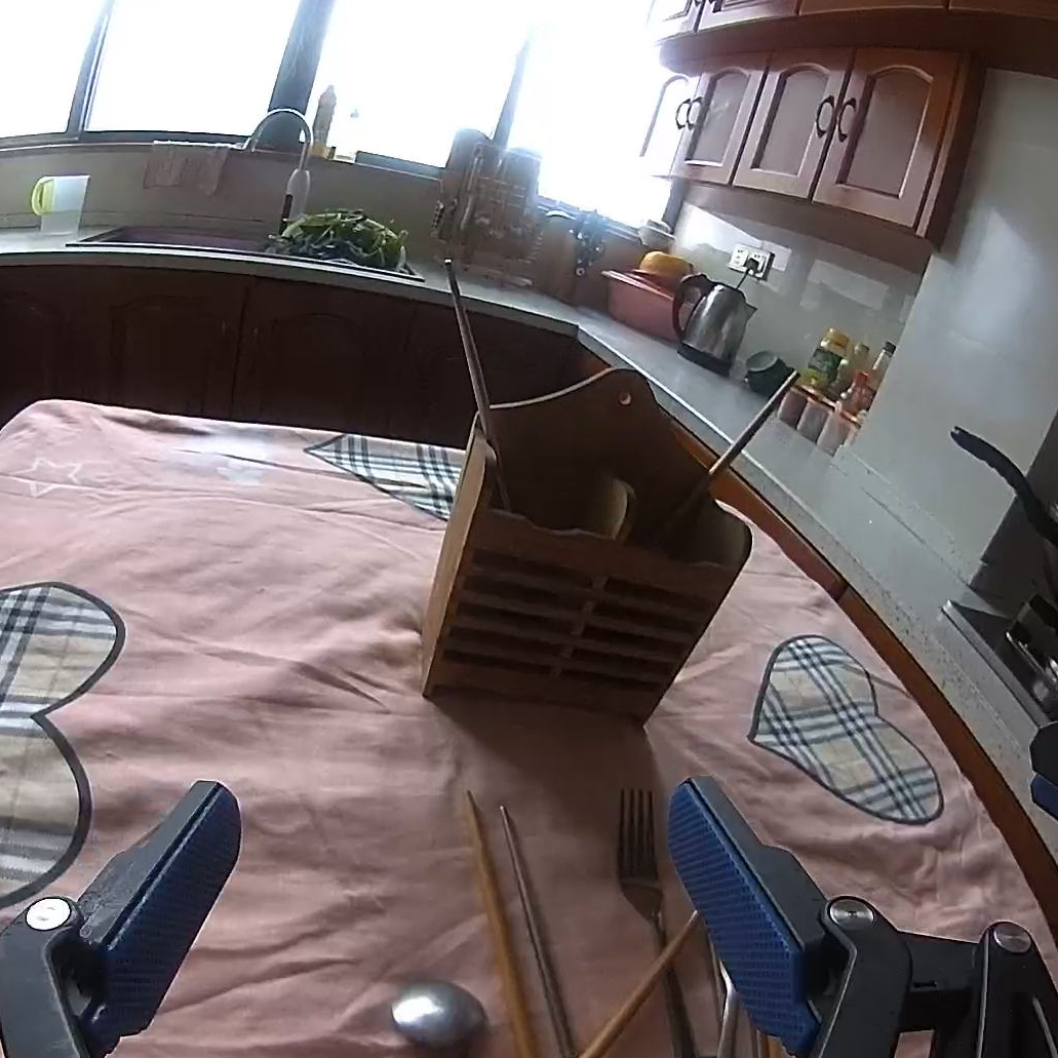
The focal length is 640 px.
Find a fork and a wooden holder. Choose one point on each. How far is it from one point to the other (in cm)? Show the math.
Fork: at (634, 837), depth ≈ 30.2 cm
Wooden holder: at (549, 601), depth ≈ 31.6 cm
Difference in the image plane ≈ 12.9 cm
Depth difference = 31.6 - 30.2 = 1.4 cm
Straight-line distance = sqrt(difference in the image plane^2 + depth difference^2) = sqrt(12.9^2 + 1.4^2) = 13.0 cm
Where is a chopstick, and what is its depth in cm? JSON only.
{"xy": [618, 1022], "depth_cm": 21.0}
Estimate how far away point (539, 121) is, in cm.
156.6
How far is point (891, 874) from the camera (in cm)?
30.9
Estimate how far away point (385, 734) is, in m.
0.32
